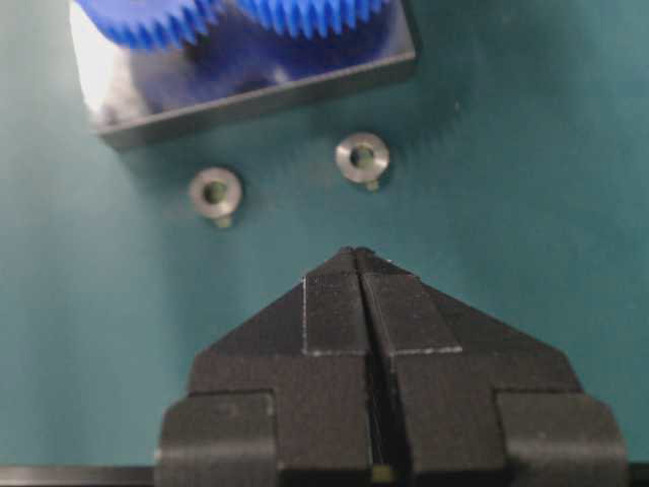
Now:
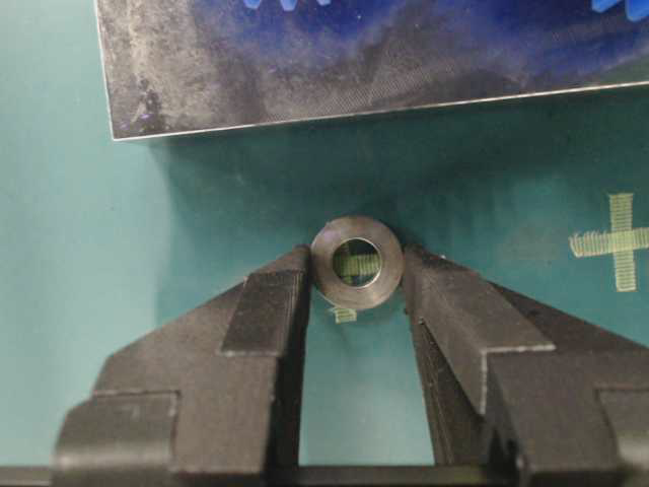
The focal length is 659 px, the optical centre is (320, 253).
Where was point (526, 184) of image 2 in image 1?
[309, 143]
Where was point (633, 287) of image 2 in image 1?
[375, 186]
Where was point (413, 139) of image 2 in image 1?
[248, 130]
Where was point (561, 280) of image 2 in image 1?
[337, 189]
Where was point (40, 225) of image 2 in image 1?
[58, 202]
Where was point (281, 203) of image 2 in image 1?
[184, 171]
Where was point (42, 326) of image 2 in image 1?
[59, 256]
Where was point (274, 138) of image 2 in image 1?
[177, 140]
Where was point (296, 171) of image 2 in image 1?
[190, 154]
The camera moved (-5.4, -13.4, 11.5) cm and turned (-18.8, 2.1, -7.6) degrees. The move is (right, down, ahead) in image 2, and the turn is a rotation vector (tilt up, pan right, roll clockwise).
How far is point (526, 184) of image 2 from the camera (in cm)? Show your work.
Same point in image 1: (309, 143)
Lens distortion: small
With the camera's turn undone = (309, 143) rotated by (18.8, -2.1, 7.6) degrees = (314, -103)
Disparity in y = -103 - 184 = -287 px
Pixels from centre = -103 - 253 = -356 px
Depth = (focal length × move down - pixels from centre × move ahead) / disparity = (659 × (-13.4) - (-356) × 11.5) / (-287) = (-8830.6 - (-4094)) / (-287) = -4736.6 / (-287) = 16.5 cm
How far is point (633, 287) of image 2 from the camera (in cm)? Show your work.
Same point in image 1: (375, 186)
Lens distortion: small
With the camera's turn undone = (375, 186) rotated by (18.8, -2.1, 7.6) degrees = (379, -40)
Disparity in y = -40 - 287 = -327 px
Pixels from centre = -40 - 253 = -293 px
Depth = (focal length × move down - pixels from centre × move ahead) / disparity = (659 × (-13.4) - (-293) × 11.5) / (-327) = (-8830.6 - (-3369.5)) / (-327) = -5461.1 / (-327) = 16.7 cm
